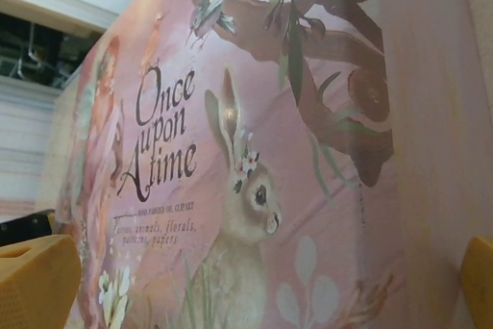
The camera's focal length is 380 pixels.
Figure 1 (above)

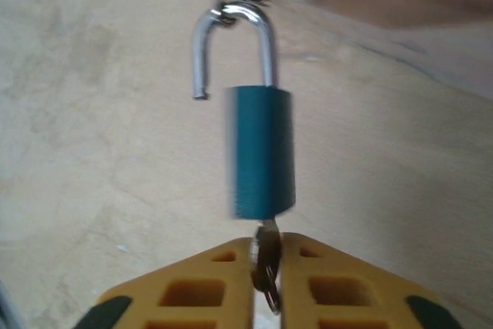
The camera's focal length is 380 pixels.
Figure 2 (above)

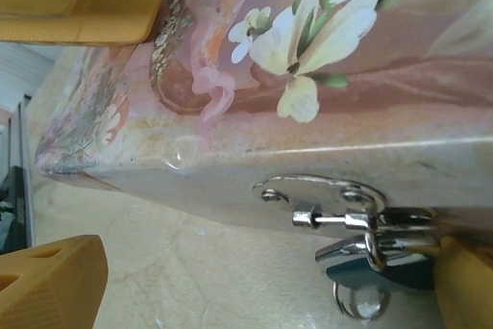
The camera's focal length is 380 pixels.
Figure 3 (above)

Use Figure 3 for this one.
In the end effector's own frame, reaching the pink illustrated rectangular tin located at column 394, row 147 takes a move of 1 inch to the right, 2 inches up and 1 inch back.
